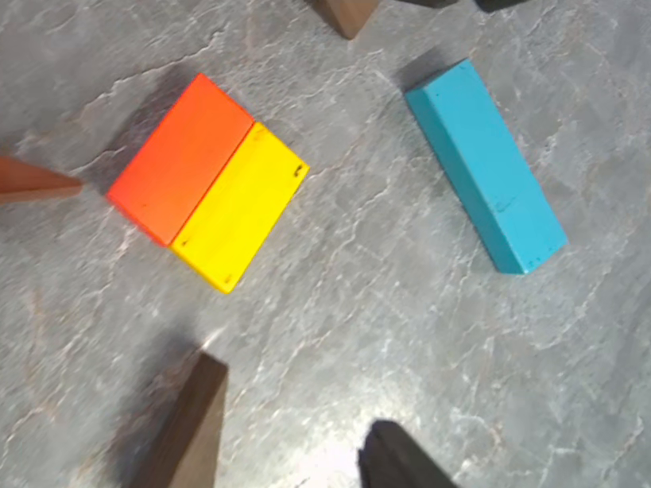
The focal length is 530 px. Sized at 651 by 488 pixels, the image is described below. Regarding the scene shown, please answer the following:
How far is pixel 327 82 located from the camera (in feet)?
0.811

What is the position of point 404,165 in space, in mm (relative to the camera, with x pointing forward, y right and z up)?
(265, 33, 35)

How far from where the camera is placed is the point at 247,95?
228 mm

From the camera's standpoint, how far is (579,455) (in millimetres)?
302

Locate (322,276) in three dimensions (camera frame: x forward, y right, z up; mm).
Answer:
(242, -4, -12)

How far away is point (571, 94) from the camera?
1.036 feet

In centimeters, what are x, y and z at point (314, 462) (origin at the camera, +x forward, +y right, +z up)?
(23.8, -0.8, -8.0)

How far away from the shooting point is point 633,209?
33.0cm

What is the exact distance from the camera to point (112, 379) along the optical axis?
7.78 inches

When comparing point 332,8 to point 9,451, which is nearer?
point 9,451

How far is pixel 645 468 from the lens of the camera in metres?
0.320

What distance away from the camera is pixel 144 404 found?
204 millimetres

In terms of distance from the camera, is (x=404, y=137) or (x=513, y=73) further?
(x=513, y=73)

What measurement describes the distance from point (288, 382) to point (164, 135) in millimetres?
106

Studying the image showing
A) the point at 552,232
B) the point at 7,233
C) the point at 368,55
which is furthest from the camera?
the point at 552,232

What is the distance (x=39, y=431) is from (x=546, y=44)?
29.4 cm

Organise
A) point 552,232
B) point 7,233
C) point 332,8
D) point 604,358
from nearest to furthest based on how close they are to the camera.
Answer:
point 7,233 → point 332,8 → point 552,232 → point 604,358

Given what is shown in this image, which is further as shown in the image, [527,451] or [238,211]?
[527,451]

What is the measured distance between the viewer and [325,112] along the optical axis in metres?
0.246

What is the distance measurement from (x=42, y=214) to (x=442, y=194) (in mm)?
180

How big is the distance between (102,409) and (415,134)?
17.7cm

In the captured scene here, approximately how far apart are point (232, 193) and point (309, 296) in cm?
5.7

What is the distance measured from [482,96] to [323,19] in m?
0.078
